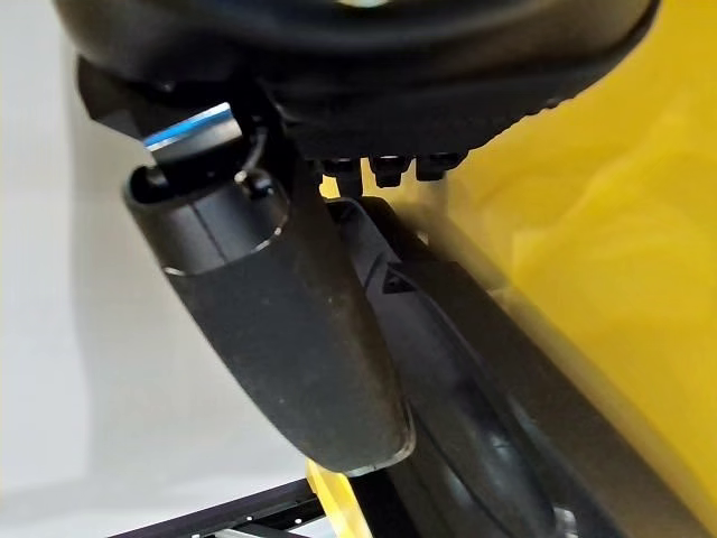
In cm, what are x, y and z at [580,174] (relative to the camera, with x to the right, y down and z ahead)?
(8.1, -3.7, 12.3)

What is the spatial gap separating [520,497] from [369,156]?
122mm

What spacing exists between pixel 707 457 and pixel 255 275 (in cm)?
13.0

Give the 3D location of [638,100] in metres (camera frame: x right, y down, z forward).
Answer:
(0.089, -0.056, 0.106)

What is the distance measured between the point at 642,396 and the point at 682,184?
0.065m

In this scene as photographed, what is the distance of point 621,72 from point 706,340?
3.42 inches

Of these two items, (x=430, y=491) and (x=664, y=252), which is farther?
(x=430, y=491)

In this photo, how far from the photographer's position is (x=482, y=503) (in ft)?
0.421

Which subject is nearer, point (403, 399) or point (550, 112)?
point (403, 399)

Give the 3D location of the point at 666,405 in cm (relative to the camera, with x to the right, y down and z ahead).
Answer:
(9.3, 3.9, 10.1)

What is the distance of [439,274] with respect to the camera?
0.140m

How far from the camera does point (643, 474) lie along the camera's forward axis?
0.306ft

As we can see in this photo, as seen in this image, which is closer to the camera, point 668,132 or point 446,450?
point 668,132

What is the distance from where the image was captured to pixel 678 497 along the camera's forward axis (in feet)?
0.305

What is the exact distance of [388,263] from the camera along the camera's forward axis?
15.0 centimetres

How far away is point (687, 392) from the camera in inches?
3.77

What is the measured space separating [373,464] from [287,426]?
0.026 metres

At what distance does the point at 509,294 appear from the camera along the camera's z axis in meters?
0.151

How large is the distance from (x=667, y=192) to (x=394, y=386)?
10.0 centimetres

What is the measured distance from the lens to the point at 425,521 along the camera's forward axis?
0.162 meters

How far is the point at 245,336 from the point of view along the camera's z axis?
0.193 feet
